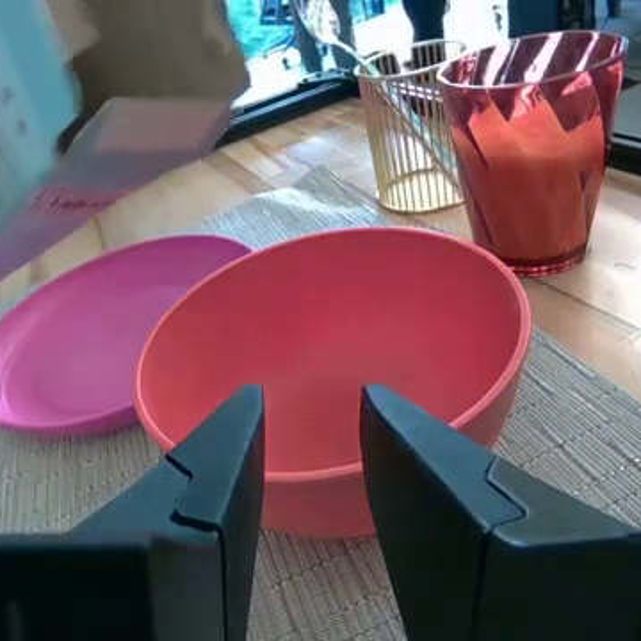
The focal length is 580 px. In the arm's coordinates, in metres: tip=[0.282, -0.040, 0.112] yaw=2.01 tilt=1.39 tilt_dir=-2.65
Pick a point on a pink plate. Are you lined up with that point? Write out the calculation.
Pink plate: at (88, 339)
Going straight down, the gripper lands: below the image
Offset right in the image: about -0.174 m
Offset up in the image: about 0.253 m
Image right, in the arm's axes = (cos(yaw), sin(yaw)) = (cos(2.01), sin(2.01)) = (-0.425, 0.905)
Image up, in the arm's axes = (-sin(yaw), cos(yaw)) = (-0.905, -0.425)
Move = offset right * image right + offset up * image up = -0.174 * (-0.425, 0.905) + 0.253 * (-0.905, -0.425) = (-0.155, -0.265) m
Target = tip + move = (0.282, -0.040) + (-0.155, -0.265) = (0.127, -0.305) m
Distance to move = sqrt((-0.155)^2 + (-0.265)^2) = 0.307 m
Lined up (within 0.02 m)? 0.307 >= 0.02, so no
